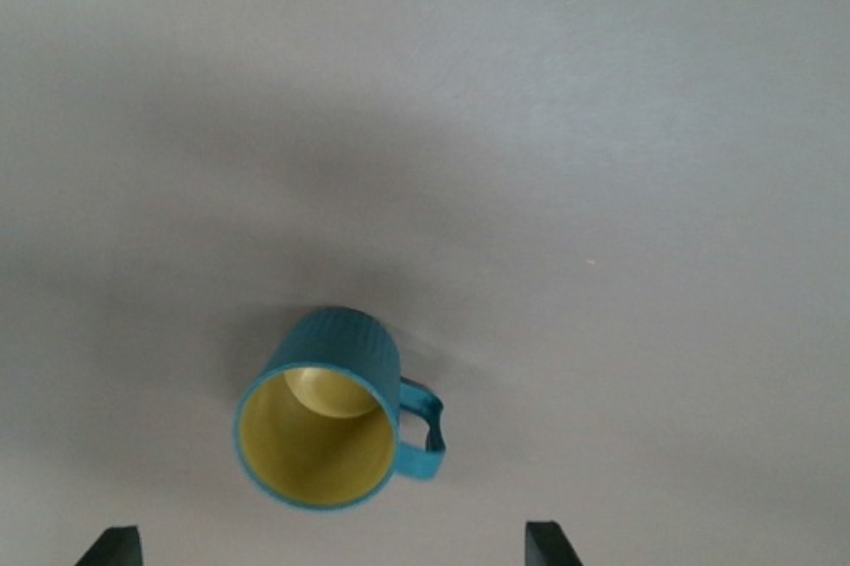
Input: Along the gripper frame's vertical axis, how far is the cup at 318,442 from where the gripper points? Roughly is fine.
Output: 2 inches down
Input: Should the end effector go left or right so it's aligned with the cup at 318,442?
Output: left
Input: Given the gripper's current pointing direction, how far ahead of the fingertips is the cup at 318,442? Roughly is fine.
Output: approximately 8 inches
